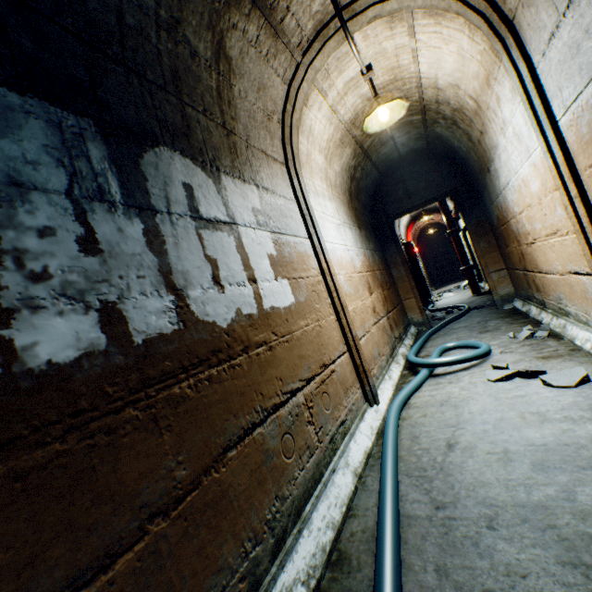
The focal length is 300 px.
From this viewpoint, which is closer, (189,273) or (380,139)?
(189,273)

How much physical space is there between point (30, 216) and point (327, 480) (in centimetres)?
166

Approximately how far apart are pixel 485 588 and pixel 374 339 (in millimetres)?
2303

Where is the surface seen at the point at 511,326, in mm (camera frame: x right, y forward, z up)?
(2730, 3758, -393)

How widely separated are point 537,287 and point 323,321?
9.33ft

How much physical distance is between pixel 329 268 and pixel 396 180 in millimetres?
3820

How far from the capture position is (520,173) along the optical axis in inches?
103

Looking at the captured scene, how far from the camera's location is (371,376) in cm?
262

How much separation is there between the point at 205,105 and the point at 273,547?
7.14ft

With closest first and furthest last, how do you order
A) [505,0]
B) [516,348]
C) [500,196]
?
[505,0] < [516,348] < [500,196]

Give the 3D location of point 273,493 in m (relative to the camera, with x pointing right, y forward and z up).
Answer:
(-0.09, 1.23, -0.82)

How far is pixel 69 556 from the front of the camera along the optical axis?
651mm

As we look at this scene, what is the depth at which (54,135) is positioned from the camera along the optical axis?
0.92 metres

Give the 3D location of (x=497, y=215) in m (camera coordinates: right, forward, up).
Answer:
(2.75, 4.04, 1.11)

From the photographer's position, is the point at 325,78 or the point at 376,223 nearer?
the point at 325,78

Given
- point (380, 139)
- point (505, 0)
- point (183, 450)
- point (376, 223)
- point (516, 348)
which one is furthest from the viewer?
point (376, 223)

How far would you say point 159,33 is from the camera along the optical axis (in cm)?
144

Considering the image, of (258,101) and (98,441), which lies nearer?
(98,441)

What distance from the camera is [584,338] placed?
7.89 feet

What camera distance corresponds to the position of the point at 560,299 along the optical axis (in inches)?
111

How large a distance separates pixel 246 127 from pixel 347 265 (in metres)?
1.70

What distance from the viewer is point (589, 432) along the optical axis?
148 cm

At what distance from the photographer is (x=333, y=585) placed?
1.14 metres
